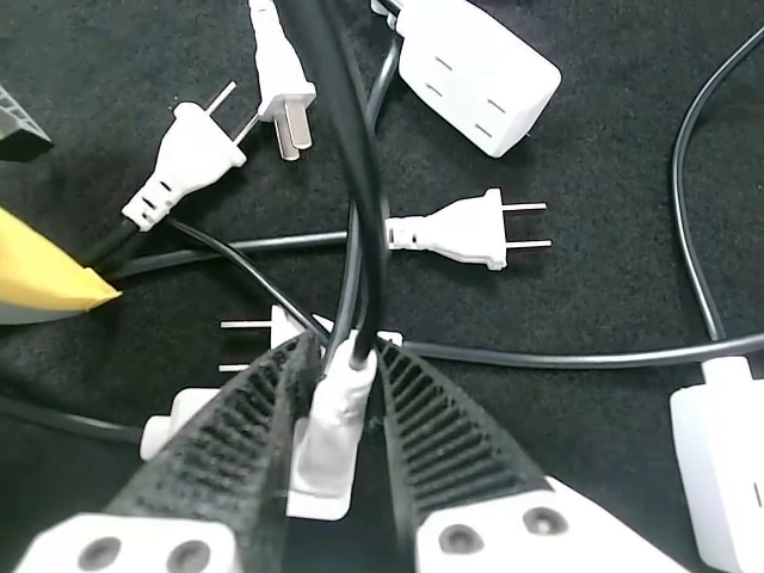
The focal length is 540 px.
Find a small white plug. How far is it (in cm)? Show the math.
Position in the image: (466, 232)
Edge pixels: (460, 200), (478, 263)
Size in the image = √((478 - 460)² + (263 - 200)²) = 66 px
True size ≈ 2.1 cm
Depth = focal length · true size / size in the image = 540 · 2.1 / 66 = 17.2 cm
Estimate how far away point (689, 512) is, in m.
0.16
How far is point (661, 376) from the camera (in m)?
0.17
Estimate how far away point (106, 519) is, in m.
0.07
